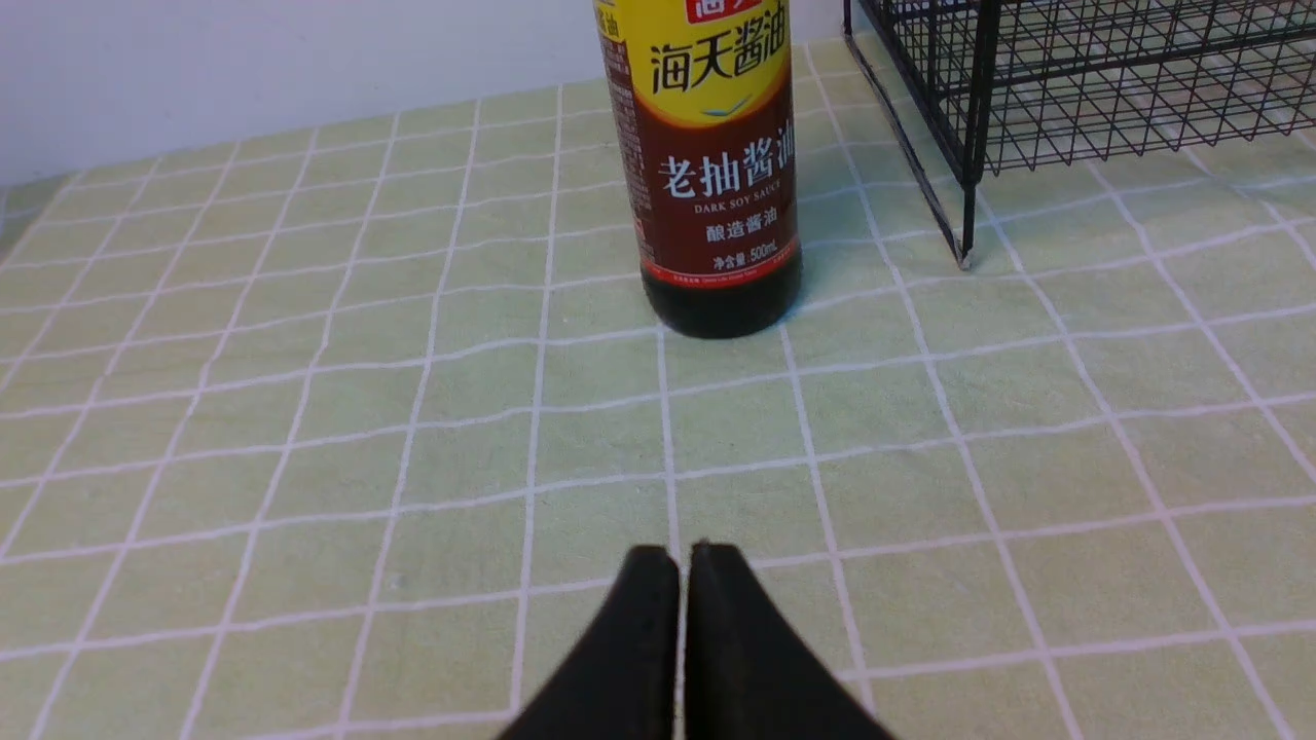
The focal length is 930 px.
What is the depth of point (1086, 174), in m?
0.408
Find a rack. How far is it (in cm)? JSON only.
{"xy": [966, 155], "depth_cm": 34.6}
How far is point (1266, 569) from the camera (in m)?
0.257
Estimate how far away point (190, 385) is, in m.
0.383
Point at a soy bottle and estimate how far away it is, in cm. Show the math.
Position in the image: (721, 186)
Endpoints: (624, 171), (795, 163)
Apparent size = √((795 − 624)² + (171 − 163)²) = 171 px
Real size ≈ 5.9 cm
Distance = focal length × real size ÷ apparent size = 930 × 5.9 ÷ 171 = 32.1 cm
